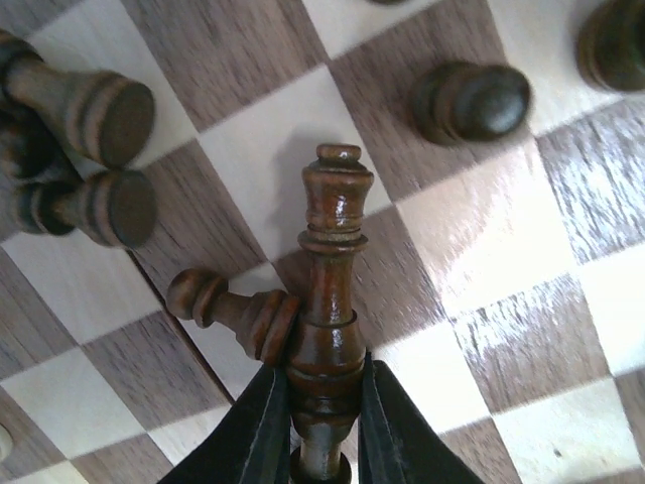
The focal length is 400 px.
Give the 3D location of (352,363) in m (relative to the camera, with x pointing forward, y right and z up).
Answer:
(0.078, 0.005, -0.023)

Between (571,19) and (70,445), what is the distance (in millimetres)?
159

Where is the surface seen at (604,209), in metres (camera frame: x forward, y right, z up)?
(0.080, 0.057, 0.007)

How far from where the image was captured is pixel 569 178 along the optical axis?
7.8 centimetres

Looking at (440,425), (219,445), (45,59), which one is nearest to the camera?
(219,445)

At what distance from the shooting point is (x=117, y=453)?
113 millimetres

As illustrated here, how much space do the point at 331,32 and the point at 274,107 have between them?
1.7 cm

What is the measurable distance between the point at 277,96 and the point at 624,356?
3.82 inches

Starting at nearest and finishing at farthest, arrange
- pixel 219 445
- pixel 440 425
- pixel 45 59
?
pixel 219 445 → pixel 45 59 → pixel 440 425

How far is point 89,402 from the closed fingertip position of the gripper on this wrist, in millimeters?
67

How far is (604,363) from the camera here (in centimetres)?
9.2

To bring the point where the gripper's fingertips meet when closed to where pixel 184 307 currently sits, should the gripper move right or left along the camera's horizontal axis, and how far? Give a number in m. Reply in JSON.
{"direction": "left", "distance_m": 0.031}

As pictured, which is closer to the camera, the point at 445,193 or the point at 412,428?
the point at 412,428

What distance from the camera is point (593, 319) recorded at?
8.8cm

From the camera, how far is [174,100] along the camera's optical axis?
0.08 metres

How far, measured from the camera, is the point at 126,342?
9.9 cm

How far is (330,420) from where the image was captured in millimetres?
64

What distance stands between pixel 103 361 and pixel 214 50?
0.266 feet

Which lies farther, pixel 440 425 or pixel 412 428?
pixel 440 425

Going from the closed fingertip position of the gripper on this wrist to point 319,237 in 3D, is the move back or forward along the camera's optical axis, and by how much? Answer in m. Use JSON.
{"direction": "back", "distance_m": 0.021}

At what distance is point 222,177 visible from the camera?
0.271 ft

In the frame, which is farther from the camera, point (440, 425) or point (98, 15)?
point (440, 425)

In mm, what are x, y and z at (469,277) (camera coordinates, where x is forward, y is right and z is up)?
(87, 32, -7)

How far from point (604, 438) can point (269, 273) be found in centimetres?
9.4

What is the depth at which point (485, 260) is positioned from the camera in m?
0.09

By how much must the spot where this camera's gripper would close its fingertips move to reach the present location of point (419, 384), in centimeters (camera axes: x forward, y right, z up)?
(0.1, 2.3, -0.1)

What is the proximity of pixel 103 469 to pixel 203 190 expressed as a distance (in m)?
0.09
